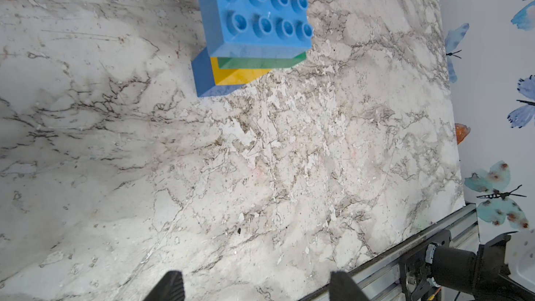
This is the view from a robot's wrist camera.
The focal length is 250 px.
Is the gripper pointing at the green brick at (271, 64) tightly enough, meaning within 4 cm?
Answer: no
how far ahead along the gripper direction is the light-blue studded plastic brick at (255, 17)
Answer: 8.1 cm
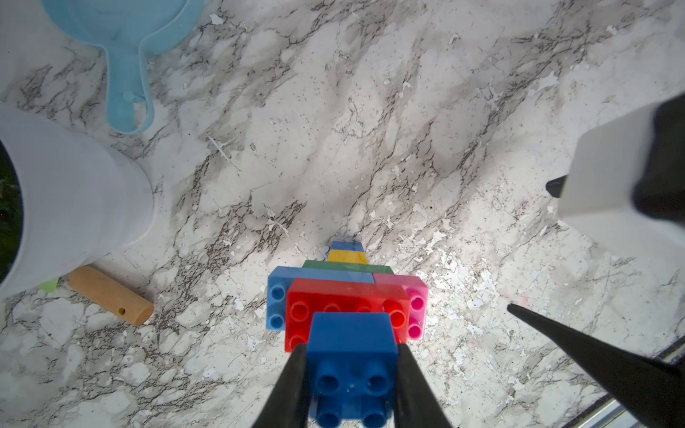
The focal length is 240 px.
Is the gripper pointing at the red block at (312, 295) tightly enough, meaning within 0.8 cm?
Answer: no
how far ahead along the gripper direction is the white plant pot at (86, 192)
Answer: 9.8 cm
